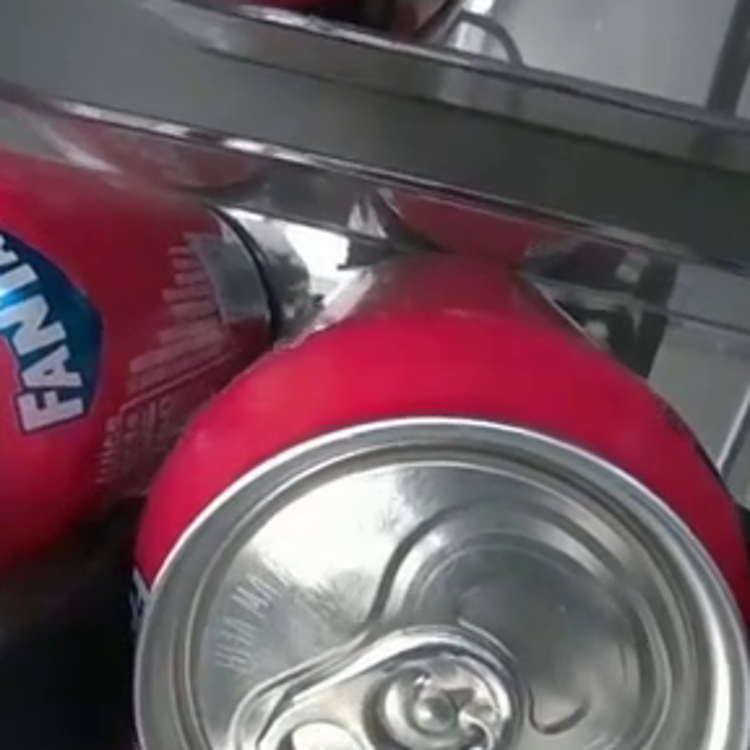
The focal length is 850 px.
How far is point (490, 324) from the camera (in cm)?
8.0
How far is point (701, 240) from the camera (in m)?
0.110
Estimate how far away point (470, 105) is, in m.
0.109
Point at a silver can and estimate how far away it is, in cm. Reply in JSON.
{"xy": [446, 660], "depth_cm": 6.9}
